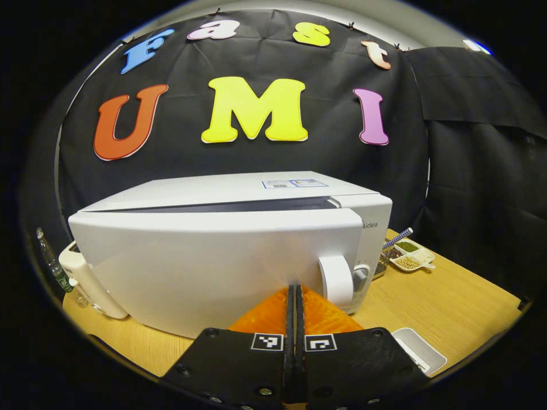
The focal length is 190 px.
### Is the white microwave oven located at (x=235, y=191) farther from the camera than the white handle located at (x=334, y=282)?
Yes.

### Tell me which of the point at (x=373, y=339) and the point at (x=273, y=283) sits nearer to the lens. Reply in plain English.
The point at (x=373, y=339) is closest.

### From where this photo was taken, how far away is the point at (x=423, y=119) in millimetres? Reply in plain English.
631 mm from the camera.

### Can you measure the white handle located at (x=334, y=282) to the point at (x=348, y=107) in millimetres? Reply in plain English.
Approximately 720 mm.

